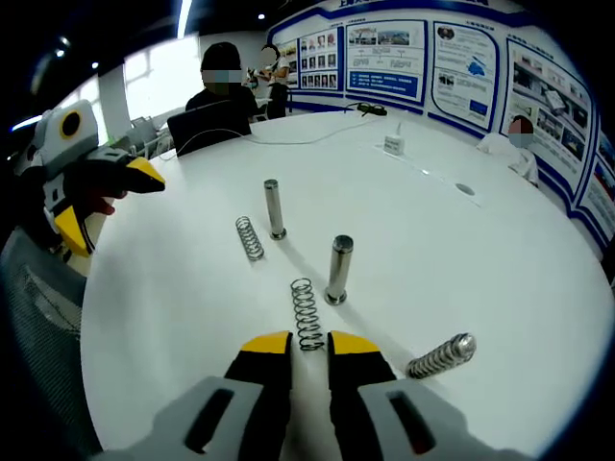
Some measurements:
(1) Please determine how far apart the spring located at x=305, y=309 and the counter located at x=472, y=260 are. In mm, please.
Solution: roughly 180 millimetres
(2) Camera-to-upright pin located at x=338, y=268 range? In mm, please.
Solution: I'd estimate 115 millimetres.
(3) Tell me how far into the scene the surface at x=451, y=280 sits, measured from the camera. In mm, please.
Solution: The depth is 149 millimetres.
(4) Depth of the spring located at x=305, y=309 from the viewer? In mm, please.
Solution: 140 millimetres.
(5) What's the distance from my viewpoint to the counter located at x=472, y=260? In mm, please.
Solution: 164 millimetres or so.
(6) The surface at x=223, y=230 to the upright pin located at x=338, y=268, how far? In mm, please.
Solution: That's roughly 146 millimetres.
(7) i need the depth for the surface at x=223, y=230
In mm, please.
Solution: Estimated at 206 millimetres.
